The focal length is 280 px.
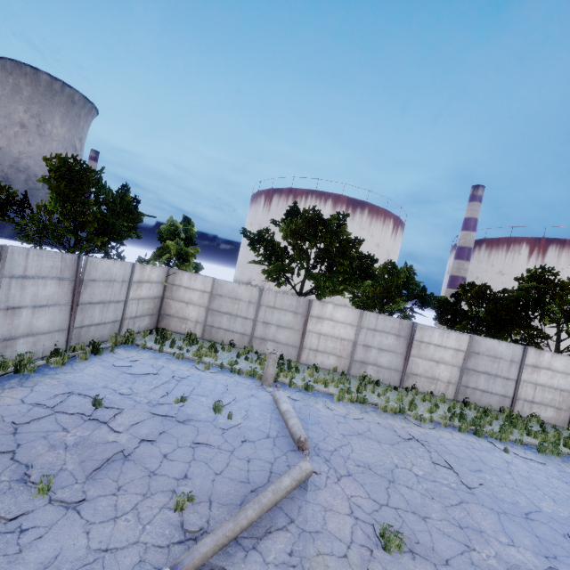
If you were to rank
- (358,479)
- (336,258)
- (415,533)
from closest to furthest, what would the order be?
(415,533)
(358,479)
(336,258)

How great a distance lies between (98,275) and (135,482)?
8808 millimetres

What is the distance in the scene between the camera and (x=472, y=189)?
240 feet

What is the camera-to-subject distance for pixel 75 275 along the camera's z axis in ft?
35.3

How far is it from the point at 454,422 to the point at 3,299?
17.0 meters

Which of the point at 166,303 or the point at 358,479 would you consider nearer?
the point at 358,479

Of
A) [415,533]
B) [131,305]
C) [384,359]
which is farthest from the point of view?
[384,359]

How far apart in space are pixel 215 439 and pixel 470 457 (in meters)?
8.45

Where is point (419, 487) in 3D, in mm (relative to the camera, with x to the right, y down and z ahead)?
(3423, 5174, 7277)

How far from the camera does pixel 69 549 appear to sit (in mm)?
4090

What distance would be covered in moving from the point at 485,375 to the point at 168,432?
629 inches

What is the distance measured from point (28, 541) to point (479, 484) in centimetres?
1010

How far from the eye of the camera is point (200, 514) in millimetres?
5129

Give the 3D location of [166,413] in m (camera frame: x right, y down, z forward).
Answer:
(-3.31, 3.61, 8.00)

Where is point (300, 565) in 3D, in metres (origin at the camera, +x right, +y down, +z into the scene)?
(0.25, 4.52, 4.60)

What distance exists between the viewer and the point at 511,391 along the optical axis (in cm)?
1519

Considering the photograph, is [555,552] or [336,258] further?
[336,258]

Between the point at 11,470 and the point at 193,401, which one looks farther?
the point at 193,401

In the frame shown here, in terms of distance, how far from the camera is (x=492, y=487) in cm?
799

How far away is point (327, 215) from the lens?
78062mm

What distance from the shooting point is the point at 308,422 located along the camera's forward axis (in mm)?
9469

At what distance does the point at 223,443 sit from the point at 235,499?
1838 millimetres

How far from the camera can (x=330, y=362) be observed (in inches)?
635
